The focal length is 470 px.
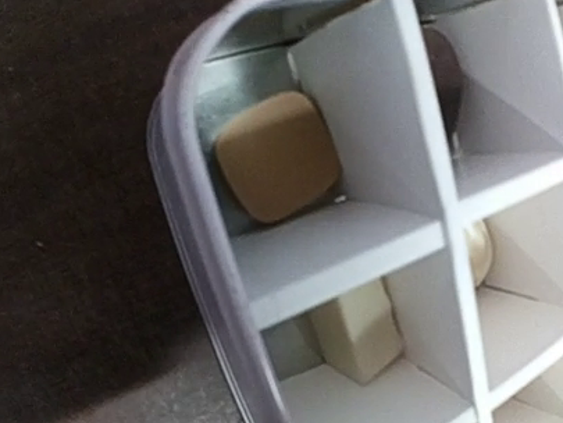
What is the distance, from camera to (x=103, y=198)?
0.11 meters

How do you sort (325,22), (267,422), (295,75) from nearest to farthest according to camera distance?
(267,422)
(325,22)
(295,75)

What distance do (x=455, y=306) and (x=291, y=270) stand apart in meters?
0.04

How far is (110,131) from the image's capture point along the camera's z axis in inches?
4.32

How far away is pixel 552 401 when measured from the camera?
12.3 cm

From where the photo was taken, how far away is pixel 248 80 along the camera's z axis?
11.6 centimetres

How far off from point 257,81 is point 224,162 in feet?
0.08

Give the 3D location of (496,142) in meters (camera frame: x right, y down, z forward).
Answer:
(0.058, -0.020, 0.117)

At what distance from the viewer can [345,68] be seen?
96 mm

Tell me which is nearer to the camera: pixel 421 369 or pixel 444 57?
pixel 421 369

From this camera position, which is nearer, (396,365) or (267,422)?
(267,422)

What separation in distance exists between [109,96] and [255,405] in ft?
0.26

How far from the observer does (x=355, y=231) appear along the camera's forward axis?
9.1 centimetres

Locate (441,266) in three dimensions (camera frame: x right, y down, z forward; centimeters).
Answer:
(3.2, 1.1, 8.9)

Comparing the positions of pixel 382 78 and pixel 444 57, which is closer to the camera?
pixel 382 78

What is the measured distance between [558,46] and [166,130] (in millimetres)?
90

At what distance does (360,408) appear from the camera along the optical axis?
0.339 ft

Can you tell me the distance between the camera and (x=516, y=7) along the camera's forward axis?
98 millimetres

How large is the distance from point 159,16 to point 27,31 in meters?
0.03

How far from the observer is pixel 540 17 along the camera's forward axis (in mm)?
93

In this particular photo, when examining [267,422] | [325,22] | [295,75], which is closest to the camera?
[267,422]

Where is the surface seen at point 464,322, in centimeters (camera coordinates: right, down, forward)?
(3.7, 2.2, 8.8)

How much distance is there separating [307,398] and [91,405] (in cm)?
5.8
